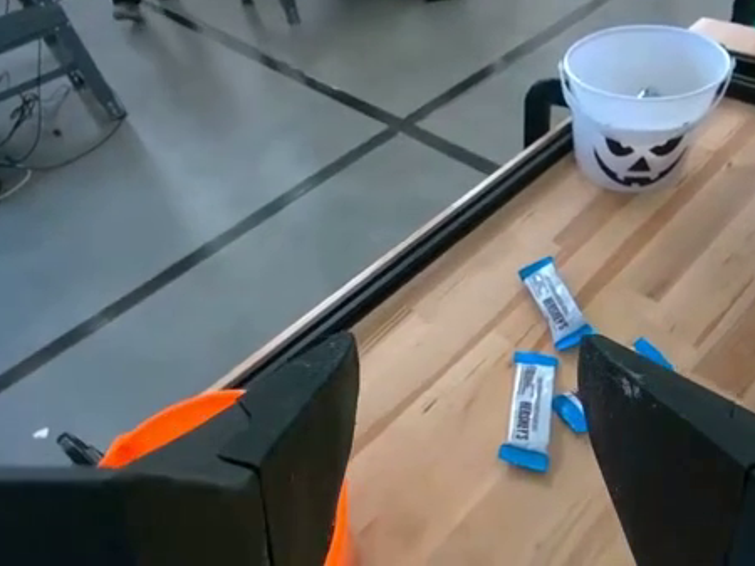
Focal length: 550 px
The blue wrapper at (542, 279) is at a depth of 47 cm.
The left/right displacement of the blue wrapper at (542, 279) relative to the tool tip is 9 cm to the right.
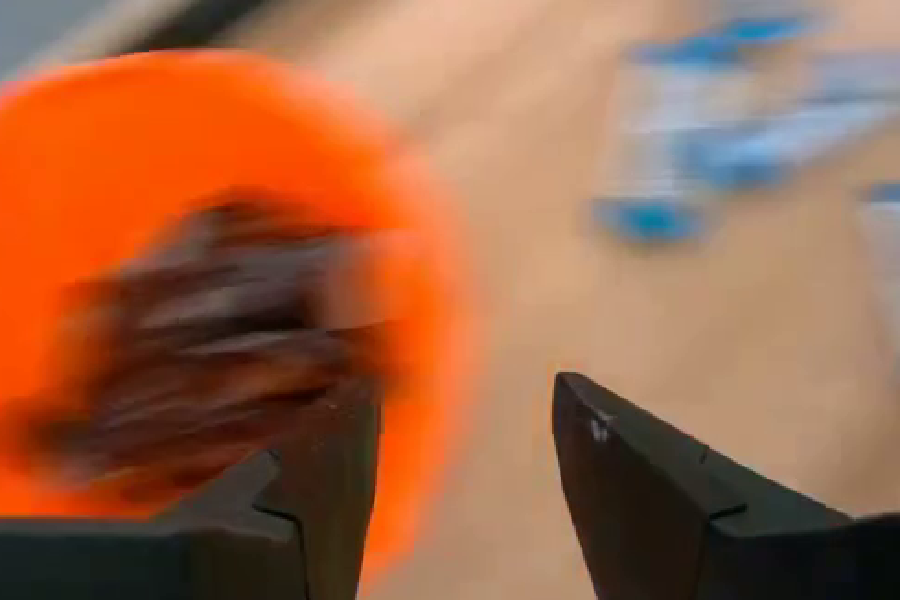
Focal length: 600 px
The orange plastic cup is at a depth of 17 cm.
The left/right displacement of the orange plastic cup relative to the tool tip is 12 cm to the left.
